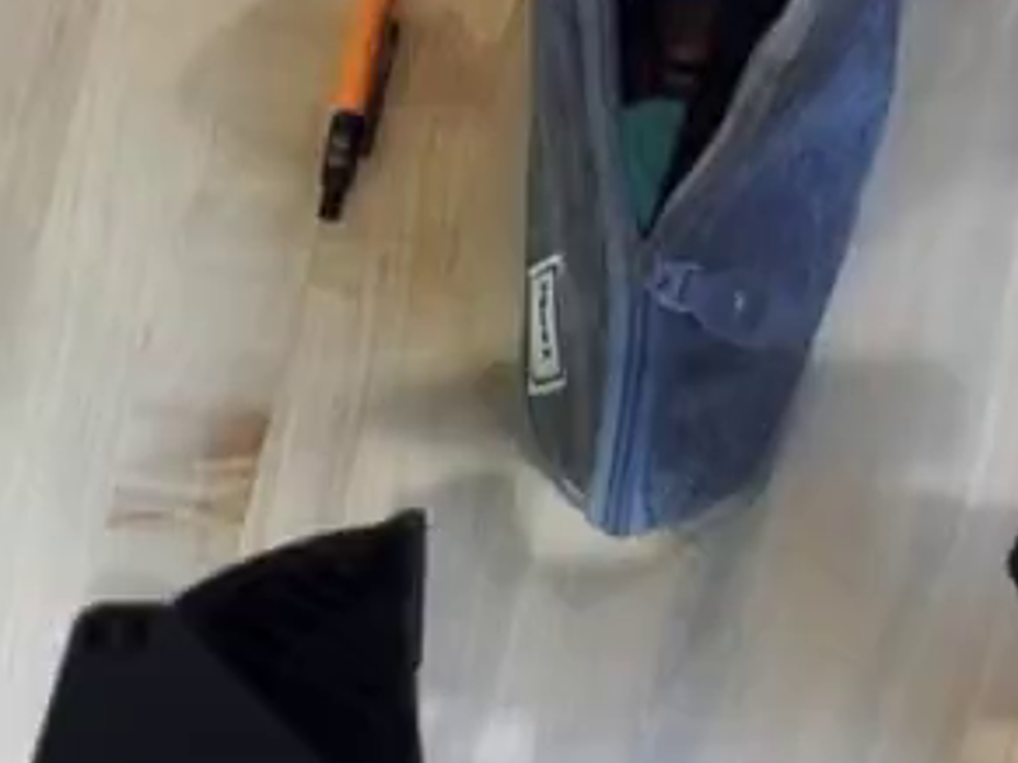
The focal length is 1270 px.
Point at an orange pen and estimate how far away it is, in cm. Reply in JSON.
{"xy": [365, 64], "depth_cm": 40.3}
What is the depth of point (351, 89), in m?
0.403
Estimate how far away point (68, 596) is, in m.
0.423
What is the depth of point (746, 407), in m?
0.334
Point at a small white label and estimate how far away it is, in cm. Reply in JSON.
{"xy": [547, 348], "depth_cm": 36.0}
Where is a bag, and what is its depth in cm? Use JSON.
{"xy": [687, 253], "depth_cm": 30.7}
